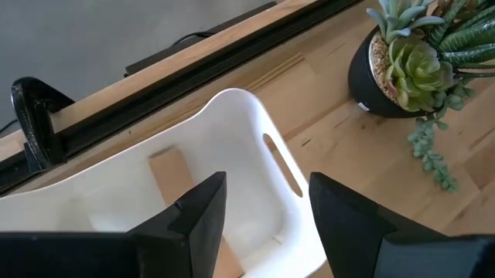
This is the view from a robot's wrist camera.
Relative to the TCP, is the tan block near column 174, row 174 off to the right? Answer yes or no.
no
how far do I still have to push forward to be even with the tan block near column 174, row 174
10.3 centimetres
